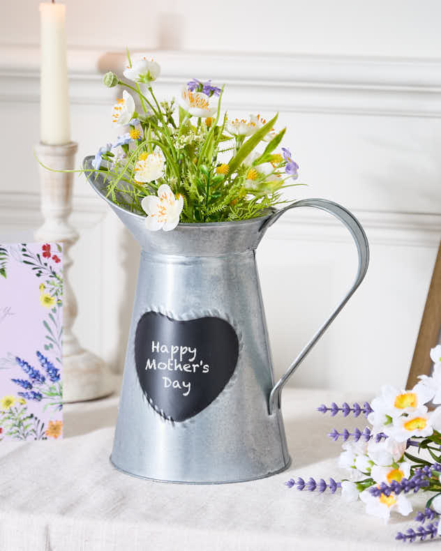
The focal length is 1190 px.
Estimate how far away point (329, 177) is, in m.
1.096
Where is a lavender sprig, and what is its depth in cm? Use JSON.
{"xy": [402, 485], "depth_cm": 76.2}
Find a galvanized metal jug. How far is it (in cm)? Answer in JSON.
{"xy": [204, 352], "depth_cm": 84.4}
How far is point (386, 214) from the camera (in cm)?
109.1
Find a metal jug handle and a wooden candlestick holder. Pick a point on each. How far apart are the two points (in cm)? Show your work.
Metal jug handle: pixel (356, 282), depth ≈ 84.2 cm
Wooden candlestick holder: pixel (60, 229), depth ≈ 103.6 cm
Difference in the image plane ≈ 24.0 cm
Depth difference = 103.6 − 84.2 = 19.4 cm
Straight-line distance = √(difference in the image plane² + depth difference²) = √(24.0² + 19.4²) = 30.9 cm
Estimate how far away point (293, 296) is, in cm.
113.2
